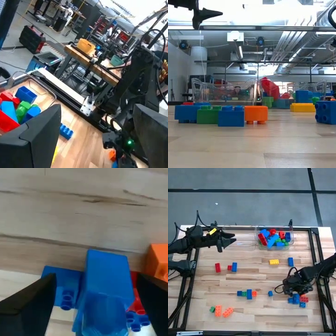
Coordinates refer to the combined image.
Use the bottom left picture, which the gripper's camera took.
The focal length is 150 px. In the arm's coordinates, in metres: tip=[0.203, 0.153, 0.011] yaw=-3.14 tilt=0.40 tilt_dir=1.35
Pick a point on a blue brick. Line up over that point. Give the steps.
Blue brick: at (105, 284)
Going straight down, the gripper lands at: (98, 278)
Offset right in the image ≈ 0.004 m
Offset up in the image ≈ 0.009 m, ignoring height (the point only appears below the landing spot because of the viewpoint)
Image right, in the arm's axes = (cos(yaw), sin(yaw)) = (cos(-3.14), sin(-3.14)) = (-1.000, -0.002)
Image up, in the arm's axes = (-sin(yaw), cos(yaw)) = (0.002, -1.000)
Move = offset right × image right + offset up × image up = 0.004 × (-1.000, -0.002) + 0.009 × (0.002, -1.000) = (-0.004, -0.009) m
New position = tip + move = (0.203, 0.153) + (-0.004, -0.009) = (0.199, 0.144) m
Distance to move = √((-0.004)² + (-0.009)²) = 0.010 m
Lined up already (within 0.02 m)? 0.010 < 0.02, so yes
